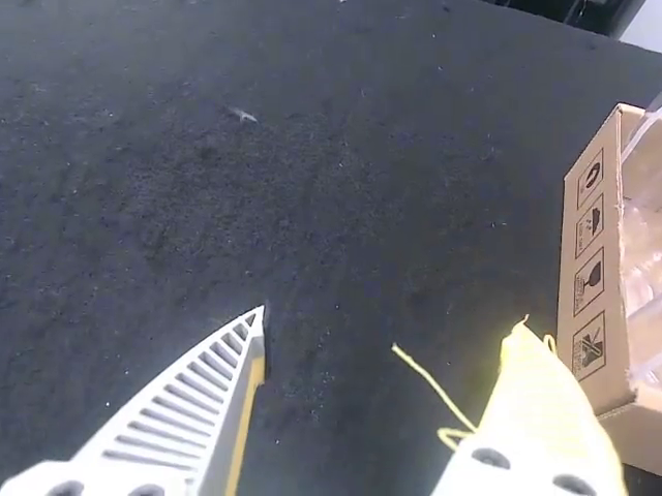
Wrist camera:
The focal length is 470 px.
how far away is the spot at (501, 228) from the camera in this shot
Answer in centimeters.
22.9 cm.
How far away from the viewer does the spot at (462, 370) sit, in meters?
The camera is 0.194 m from the spot at (462, 370).
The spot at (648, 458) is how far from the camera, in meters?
About 0.164 m from the camera.
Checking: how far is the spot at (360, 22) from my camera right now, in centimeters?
27.9 cm or so.
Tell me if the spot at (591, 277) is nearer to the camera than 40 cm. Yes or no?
Yes.
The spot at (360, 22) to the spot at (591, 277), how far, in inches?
My estimate is 7.5 in.
